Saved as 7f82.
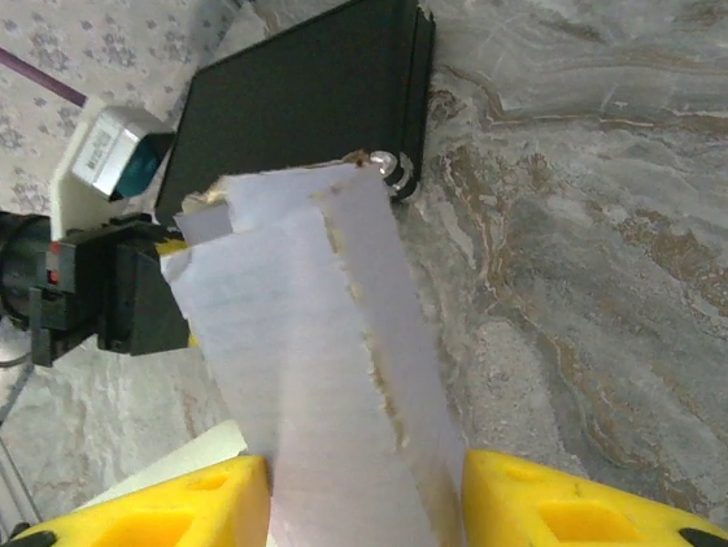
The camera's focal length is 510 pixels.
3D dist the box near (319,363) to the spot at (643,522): 0.049 meters
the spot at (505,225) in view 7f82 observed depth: 0.385 meters
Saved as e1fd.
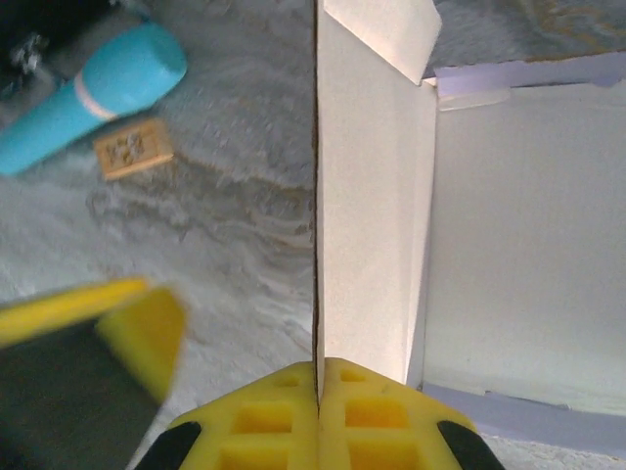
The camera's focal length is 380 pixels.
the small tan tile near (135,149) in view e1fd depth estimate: 0.283 meters
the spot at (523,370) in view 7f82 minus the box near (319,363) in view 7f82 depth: 0.258 meters
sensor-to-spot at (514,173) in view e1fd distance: 0.213 meters
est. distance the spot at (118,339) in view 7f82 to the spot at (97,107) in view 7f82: 0.120 meters
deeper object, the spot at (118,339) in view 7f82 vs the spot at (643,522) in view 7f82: the spot at (118,339) in view 7f82
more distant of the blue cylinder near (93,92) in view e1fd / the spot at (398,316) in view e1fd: the blue cylinder near (93,92) in view e1fd
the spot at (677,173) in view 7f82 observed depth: 0.331 meters
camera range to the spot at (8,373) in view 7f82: 0.711 meters
